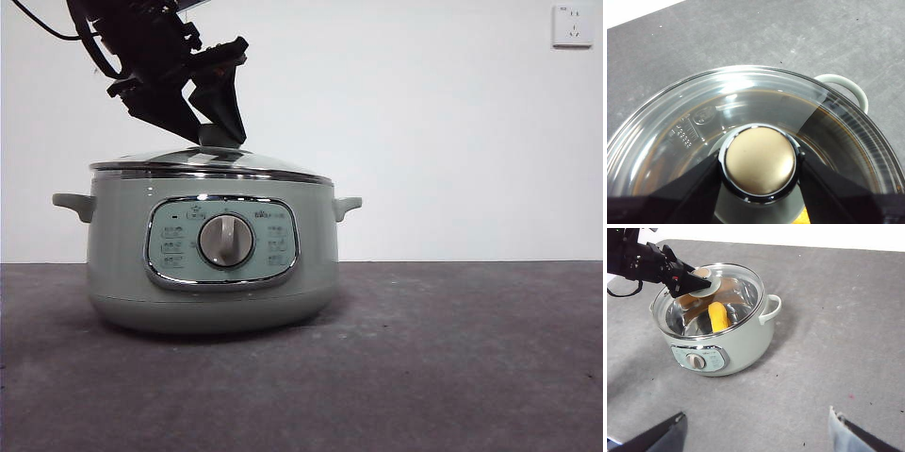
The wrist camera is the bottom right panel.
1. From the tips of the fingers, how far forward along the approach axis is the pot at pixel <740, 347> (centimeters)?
roughly 39.6 centimeters
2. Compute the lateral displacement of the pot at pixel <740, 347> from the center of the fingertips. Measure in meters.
left: 0.043 meters
